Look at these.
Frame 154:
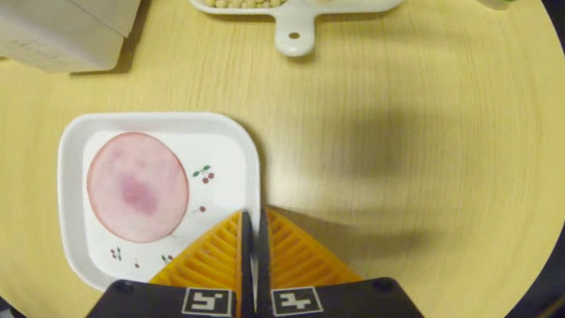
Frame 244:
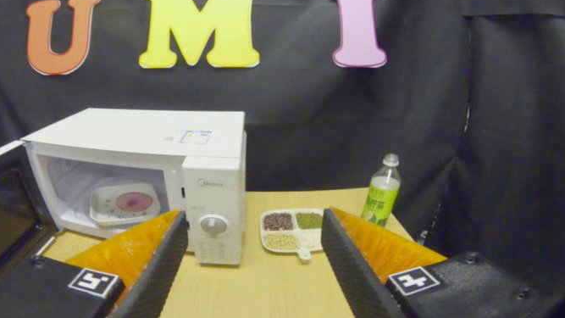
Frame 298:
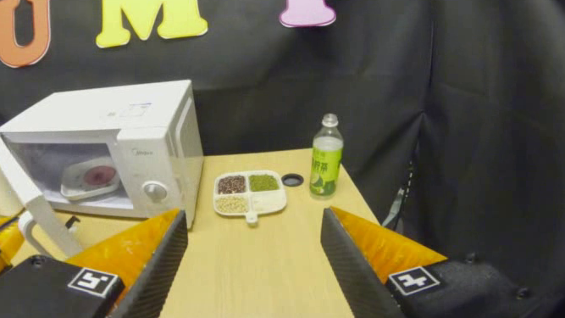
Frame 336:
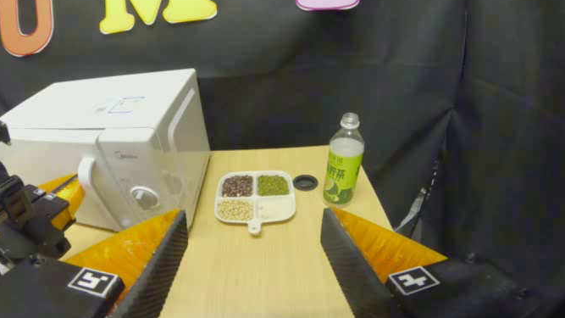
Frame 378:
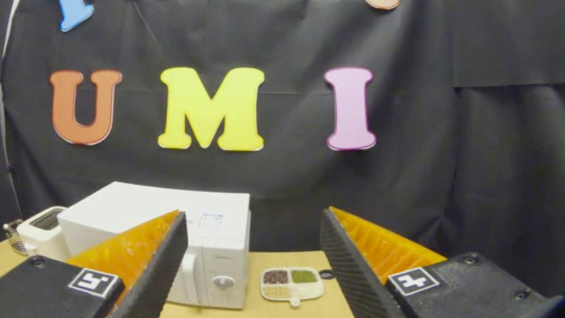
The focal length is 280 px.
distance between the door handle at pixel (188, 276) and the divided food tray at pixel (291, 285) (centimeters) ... 32.1
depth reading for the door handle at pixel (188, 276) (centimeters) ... 45.9
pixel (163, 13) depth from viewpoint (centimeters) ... 76.1
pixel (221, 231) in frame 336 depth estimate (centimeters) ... 48.7
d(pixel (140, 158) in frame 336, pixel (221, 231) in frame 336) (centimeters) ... 23.2
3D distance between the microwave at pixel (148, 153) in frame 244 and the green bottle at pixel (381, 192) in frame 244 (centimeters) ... 43.7
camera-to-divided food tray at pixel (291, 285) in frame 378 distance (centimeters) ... 67.1
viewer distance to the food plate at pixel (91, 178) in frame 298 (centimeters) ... 52.4
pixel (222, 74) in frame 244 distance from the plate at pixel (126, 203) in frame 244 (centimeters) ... 47.5
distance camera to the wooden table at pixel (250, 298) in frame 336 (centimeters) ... 36.5
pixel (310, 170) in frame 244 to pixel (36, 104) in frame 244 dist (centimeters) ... 96.2
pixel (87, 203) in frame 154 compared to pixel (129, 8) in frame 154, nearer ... pixel (129, 8) in frame 154
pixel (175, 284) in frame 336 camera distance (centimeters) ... 37.6
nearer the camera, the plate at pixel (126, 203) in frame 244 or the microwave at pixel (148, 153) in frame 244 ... microwave
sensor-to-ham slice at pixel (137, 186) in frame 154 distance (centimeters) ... 15.4
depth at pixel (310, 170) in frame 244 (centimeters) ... 86.2
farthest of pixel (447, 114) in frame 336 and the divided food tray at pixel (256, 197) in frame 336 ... pixel (447, 114) in frame 336
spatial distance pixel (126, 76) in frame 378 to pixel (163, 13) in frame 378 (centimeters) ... 29.3
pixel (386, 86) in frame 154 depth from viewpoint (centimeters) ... 14.6
